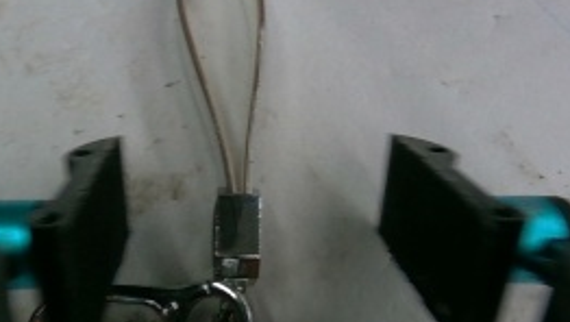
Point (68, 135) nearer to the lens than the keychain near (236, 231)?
no
